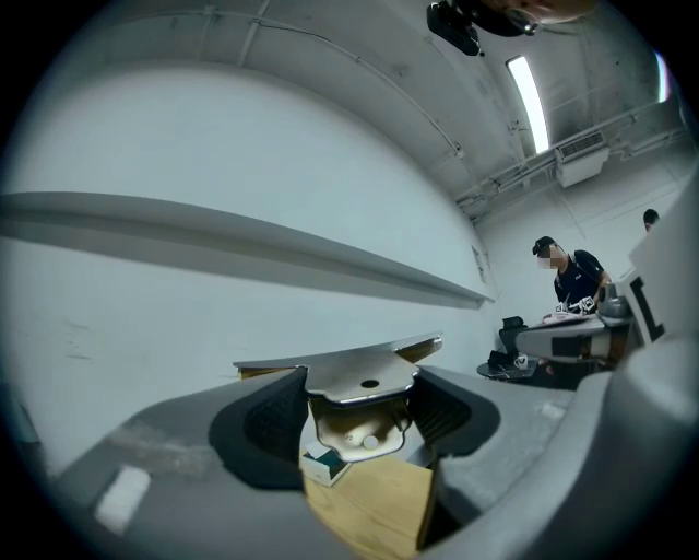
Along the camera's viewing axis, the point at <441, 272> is 1.109 metres out.
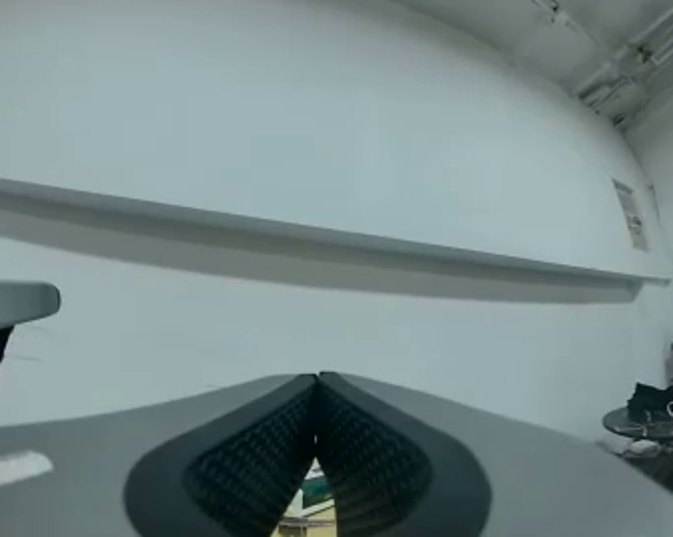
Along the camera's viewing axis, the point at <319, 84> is 1.053 metres out.
